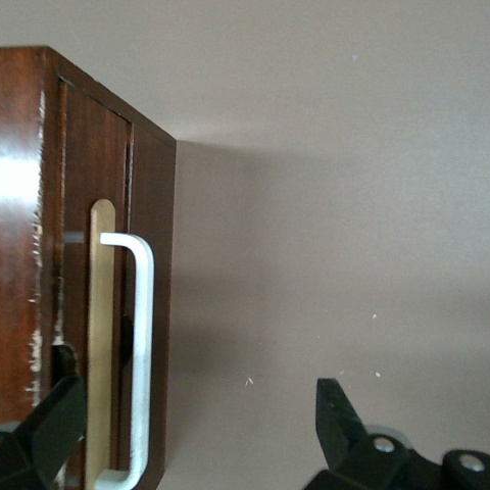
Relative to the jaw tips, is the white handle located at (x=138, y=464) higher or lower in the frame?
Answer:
Lower
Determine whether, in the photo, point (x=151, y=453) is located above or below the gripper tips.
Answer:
Below
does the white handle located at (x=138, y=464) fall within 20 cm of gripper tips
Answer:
Yes
